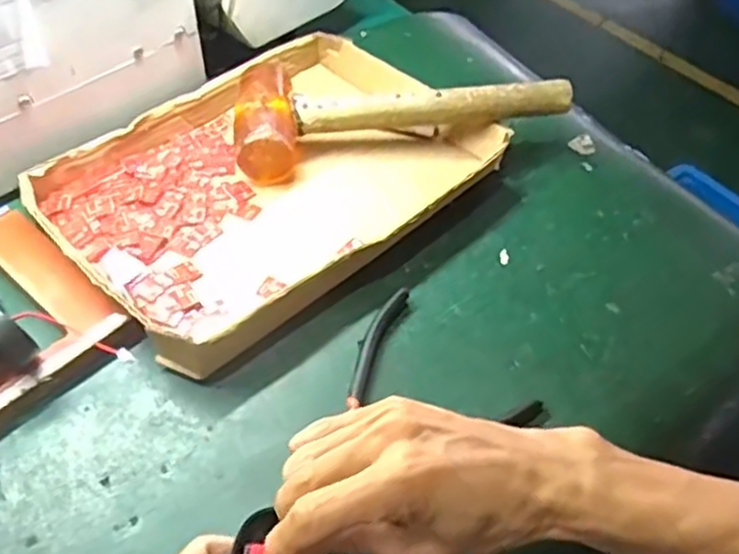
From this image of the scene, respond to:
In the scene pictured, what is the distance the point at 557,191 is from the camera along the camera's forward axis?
0.596 meters

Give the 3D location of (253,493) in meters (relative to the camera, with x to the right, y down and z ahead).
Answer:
(-0.068, 0.127, 0.423)

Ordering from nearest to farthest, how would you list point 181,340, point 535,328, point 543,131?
point 181,340, point 535,328, point 543,131

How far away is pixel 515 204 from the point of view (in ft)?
1.926

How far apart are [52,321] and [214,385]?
11.5 centimetres

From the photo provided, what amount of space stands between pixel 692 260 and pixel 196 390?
1.232 ft

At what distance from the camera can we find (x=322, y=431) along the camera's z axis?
1.210 feet

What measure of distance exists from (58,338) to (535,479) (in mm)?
316

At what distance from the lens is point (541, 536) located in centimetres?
33.5

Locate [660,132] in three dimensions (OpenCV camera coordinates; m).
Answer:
(0.878, -0.436, 2.164)

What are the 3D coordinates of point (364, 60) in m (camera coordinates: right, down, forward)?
(-0.004, -0.202, 0.669)

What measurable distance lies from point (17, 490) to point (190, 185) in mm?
260

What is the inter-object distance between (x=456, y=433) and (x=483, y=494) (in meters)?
0.030

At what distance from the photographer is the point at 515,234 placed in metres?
0.564

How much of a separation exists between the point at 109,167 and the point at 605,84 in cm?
202.1

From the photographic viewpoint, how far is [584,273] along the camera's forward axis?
0.542m

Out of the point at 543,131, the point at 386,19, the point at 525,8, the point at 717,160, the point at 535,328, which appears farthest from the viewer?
the point at 525,8

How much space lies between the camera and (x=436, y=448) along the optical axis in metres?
0.317

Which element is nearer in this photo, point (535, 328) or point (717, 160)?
point (535, 328)

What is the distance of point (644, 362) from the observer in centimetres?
48.9

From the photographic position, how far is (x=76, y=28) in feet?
1.713

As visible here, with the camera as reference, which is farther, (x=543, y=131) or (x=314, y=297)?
(x=543, y=131)

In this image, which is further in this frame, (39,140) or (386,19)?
(386,19)
